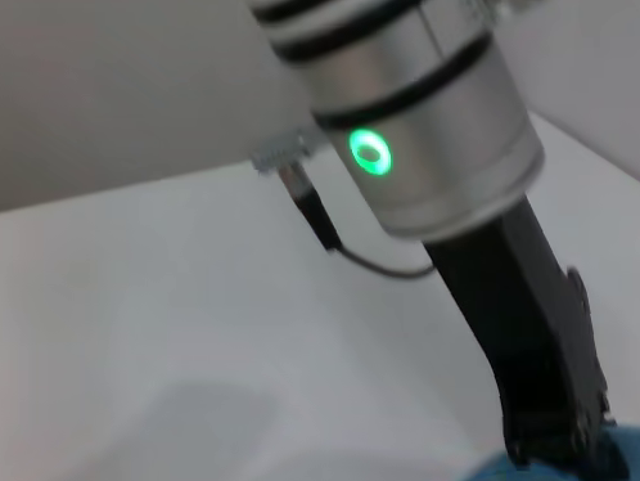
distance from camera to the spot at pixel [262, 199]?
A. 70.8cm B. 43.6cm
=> A. 70.8cm
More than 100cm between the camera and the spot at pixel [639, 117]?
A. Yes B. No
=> B. No
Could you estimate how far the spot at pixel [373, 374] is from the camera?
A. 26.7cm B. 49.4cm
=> B. 49.4cm
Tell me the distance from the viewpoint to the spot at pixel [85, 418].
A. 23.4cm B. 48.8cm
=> B. 48.8cm
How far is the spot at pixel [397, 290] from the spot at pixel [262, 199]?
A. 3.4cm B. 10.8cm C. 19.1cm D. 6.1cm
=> C. 19.1cm
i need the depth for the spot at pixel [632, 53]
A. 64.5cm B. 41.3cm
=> A. 64.5cm
